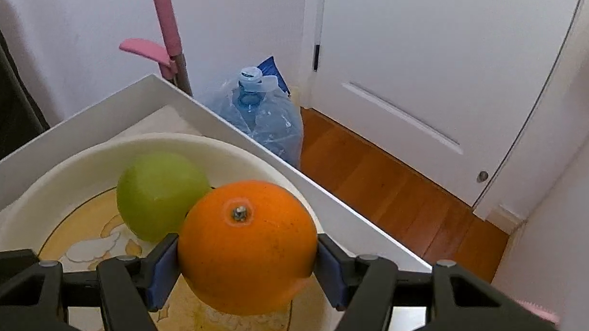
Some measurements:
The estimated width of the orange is 5 cm.
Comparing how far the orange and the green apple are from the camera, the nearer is the orange.
